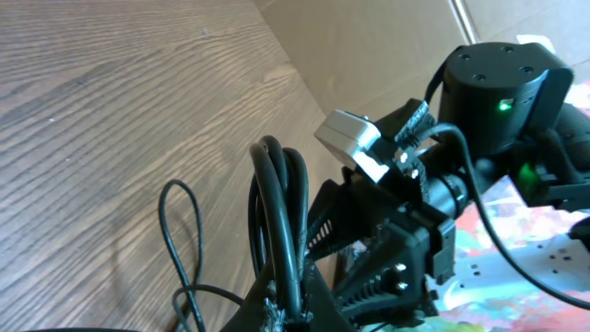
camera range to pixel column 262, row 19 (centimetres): 84
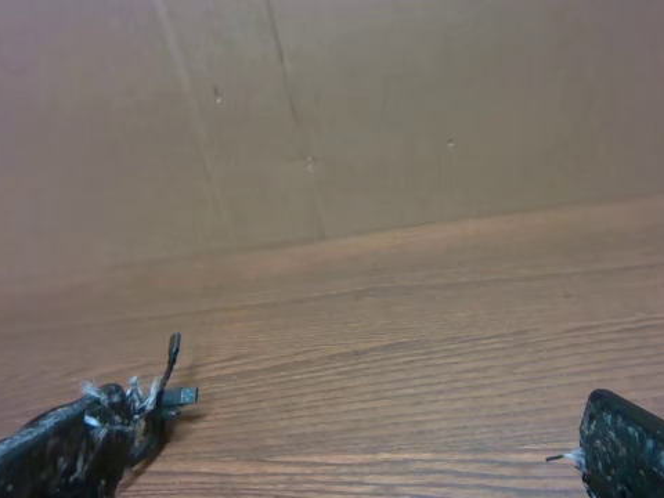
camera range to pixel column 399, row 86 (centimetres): 56
